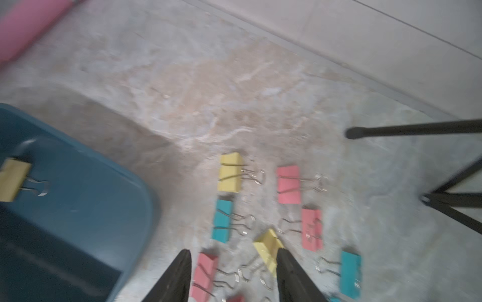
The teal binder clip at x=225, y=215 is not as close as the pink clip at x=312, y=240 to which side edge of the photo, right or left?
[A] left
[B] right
B

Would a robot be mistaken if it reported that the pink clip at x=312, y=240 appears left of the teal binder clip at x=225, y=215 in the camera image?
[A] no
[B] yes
B

